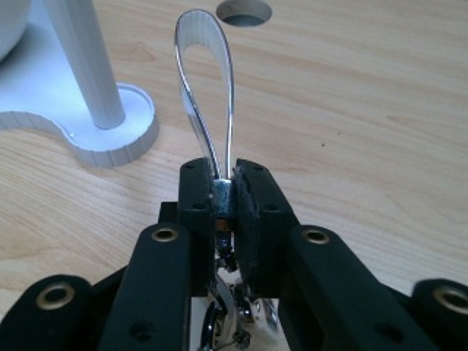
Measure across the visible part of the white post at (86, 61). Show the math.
Real size: about 1.8 cm
Opposite edges: (72, 66), (105, 55)
Size in pixels = sqrt((105 - 72)^2 + (66 - 55)^2) = 35 px
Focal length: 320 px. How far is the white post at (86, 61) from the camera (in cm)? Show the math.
Depth = focal length * real size / size in pixels = 320 * 1.8 / 35 = 16.5 cm
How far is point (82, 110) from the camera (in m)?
0.204
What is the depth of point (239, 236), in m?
0.093
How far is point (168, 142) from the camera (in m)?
0.203
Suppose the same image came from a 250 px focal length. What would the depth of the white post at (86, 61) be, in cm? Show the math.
Depth = focal length * real size / size in pixels = 250 * 1.8 / 35 = 12.9 cm
